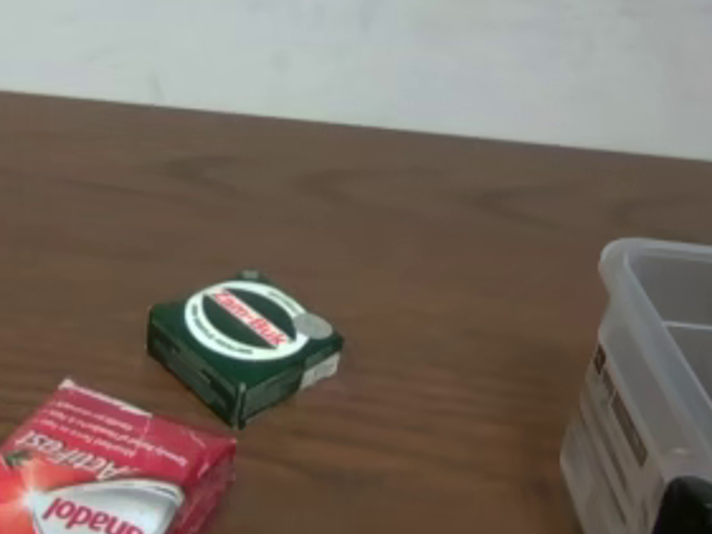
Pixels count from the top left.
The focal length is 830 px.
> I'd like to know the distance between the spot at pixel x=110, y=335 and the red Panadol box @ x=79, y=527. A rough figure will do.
6 inches
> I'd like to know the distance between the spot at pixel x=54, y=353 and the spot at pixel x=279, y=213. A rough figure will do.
7 inches
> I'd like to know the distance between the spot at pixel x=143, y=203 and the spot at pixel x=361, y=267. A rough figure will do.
5 inches
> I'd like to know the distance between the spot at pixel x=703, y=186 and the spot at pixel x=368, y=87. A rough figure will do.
10 inches
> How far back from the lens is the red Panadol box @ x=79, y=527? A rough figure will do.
10 inches
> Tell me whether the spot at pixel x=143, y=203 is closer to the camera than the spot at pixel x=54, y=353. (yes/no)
no
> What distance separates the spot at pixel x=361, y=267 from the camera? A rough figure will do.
18 inches
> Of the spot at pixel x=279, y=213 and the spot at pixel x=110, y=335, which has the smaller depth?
the spot at pixel x=110, y=335
